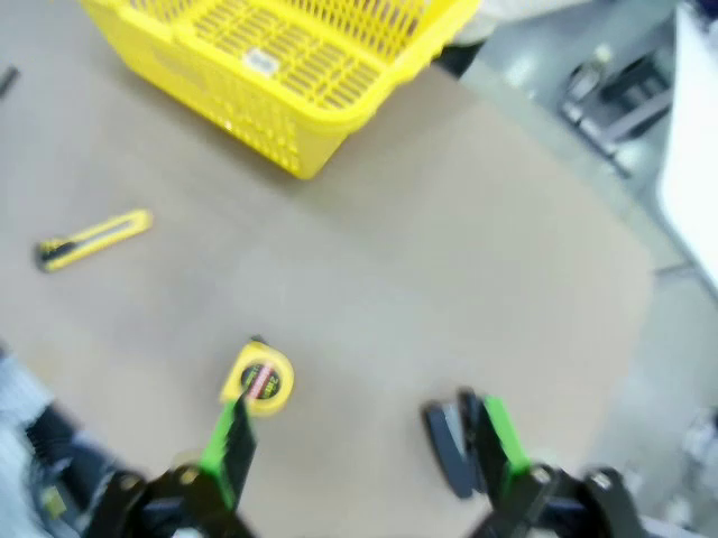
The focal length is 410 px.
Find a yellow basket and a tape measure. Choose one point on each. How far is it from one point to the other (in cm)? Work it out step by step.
Yellow basket: pixel (290, 75), depth ≈ 42.8 cm
Tape measure: pixel (263, 374), depth ≈ 35.9 cm
Offset in the image plane ≈ 32.4 cm
Depth offset = 42.8 - 35.9 = 6.9 cm
Straight-line distance = √(offset in the image plane² + depth offset²) = √(32.4² + 6.9²) = 33.1 cm
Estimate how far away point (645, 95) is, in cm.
159.4
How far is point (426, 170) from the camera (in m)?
0.445
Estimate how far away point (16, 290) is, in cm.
33.7
